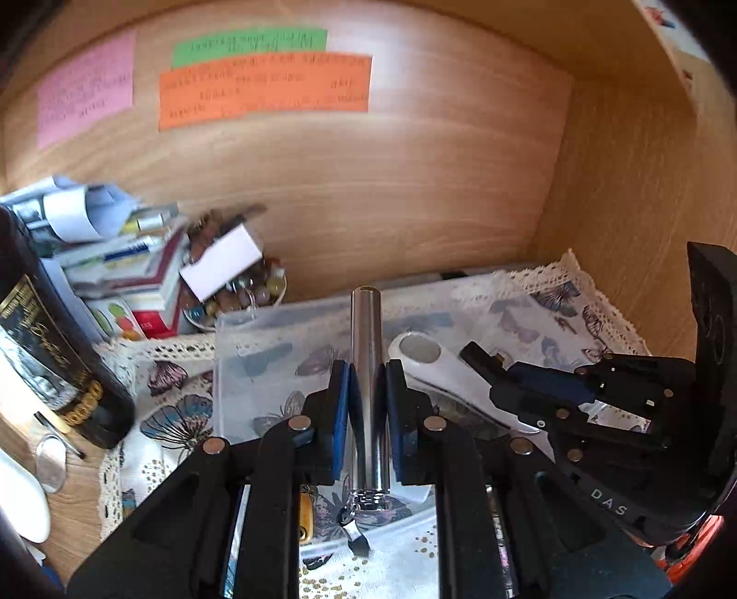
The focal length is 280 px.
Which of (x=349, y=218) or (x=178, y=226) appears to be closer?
(x=178, y=226)

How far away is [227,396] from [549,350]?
1.036 feet

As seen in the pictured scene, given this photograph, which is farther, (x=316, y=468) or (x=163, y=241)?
(x=163, y=241)

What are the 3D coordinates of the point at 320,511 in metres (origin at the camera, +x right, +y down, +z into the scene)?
(-0.032, 0.140, 0.146)

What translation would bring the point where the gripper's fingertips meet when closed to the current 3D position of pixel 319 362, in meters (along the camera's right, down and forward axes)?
(-0.044, 0.023, 0.116)

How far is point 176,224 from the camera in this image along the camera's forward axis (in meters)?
0.192

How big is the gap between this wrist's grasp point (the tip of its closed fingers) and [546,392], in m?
0.103

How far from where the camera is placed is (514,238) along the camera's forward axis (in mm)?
412

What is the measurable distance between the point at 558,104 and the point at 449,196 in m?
0.243

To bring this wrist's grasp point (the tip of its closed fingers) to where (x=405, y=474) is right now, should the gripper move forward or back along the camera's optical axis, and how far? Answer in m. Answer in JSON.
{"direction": "back", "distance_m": 0.064}

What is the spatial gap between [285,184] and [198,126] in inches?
4.37

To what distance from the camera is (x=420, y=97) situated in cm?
24.0

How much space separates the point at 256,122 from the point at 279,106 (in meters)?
0.026

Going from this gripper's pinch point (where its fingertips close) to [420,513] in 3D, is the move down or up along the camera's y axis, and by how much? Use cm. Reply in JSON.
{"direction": "down", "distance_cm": 11.0}

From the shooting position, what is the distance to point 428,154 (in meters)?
0.287

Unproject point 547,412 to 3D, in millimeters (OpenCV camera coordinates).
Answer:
(93, 59, 117)

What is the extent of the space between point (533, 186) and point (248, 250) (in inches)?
15.64

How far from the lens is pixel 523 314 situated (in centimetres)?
31.6

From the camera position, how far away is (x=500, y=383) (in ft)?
0.472

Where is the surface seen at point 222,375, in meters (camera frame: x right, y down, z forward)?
(-0.086, 0.046, 0.147)

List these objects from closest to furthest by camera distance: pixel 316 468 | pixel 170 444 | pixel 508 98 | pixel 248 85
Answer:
pixel 316 468 → pixel 170 444 → pixel 248 85 → pixel 508 98

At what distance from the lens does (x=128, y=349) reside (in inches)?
6.81

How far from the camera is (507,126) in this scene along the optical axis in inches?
11.18

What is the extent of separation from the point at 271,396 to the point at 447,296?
0.219m

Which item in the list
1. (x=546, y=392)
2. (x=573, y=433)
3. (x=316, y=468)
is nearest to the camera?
(x=316, y=468)

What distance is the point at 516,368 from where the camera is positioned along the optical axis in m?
0.147

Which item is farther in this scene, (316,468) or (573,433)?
(573,433)
